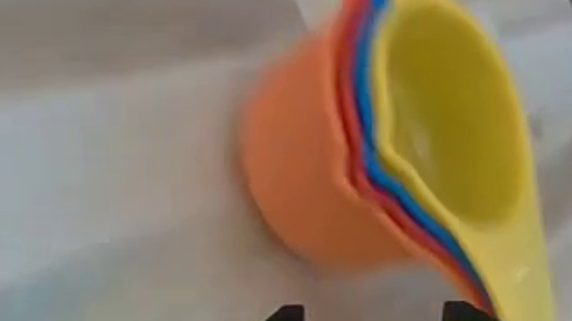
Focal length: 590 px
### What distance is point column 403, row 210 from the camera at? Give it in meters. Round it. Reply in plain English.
Looking through the camera, point column 403, row 210 is about 0.15 m away.

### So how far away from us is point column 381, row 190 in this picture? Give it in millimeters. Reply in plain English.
Measured from the camera, point column 381, row 190 is 149 mm away.

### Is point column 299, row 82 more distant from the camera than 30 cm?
no

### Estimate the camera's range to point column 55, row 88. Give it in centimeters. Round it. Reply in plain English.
The z-distance from the camera to point column 55, row 88 is 16 cm.

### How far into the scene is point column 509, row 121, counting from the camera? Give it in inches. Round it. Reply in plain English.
Point column 509, row 121 is at a depth of 8 in.

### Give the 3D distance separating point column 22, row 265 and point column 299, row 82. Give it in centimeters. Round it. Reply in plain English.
The direct distance between point column 22, row 265 and point column 299, row 82 works out to 8 cm.

